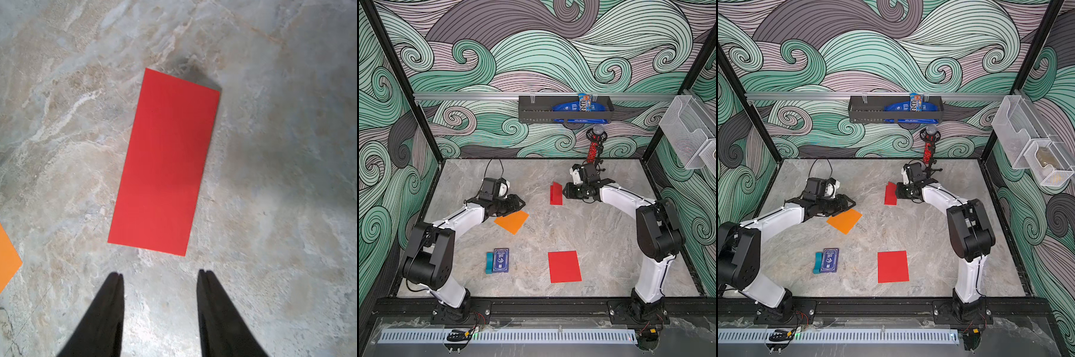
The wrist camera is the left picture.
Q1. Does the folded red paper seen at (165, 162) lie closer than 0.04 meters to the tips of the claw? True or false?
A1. False

